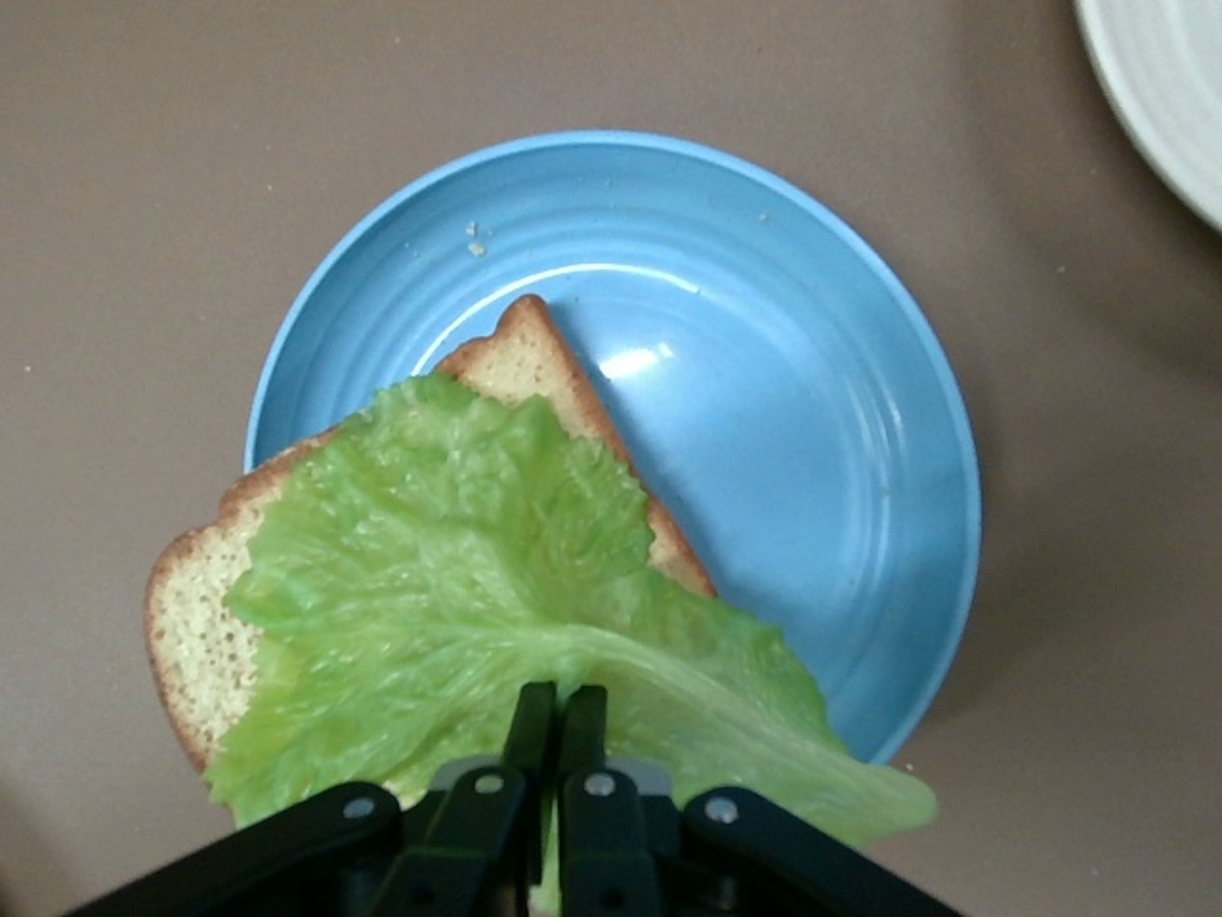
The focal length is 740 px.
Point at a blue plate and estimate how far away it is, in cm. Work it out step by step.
Location: (821, 442)
Endpoints: (339, 243), (980, 541)
Size in the image = sqrt((980 - 339)^2 + (541 - 243)^2) = 707 px
Real size ≈ 18.1 cm
Distance = focal length * real size / size in the image = 740 * 18.1 / 707 = 18.9 cm
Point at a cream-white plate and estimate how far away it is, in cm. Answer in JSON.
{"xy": [1167, 77], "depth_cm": 16.9}
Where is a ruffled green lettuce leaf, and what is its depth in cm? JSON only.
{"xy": [461, 591], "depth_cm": 16.1}
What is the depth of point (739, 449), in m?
0.21
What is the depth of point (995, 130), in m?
0.19
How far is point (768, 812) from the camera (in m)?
0.11
